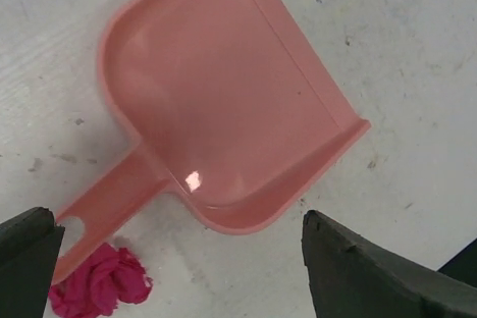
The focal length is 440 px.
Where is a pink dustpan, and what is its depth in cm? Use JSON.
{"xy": [241, 121], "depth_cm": 26.4}
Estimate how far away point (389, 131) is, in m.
0.292
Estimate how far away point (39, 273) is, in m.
0.129
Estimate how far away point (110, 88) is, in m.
0.239
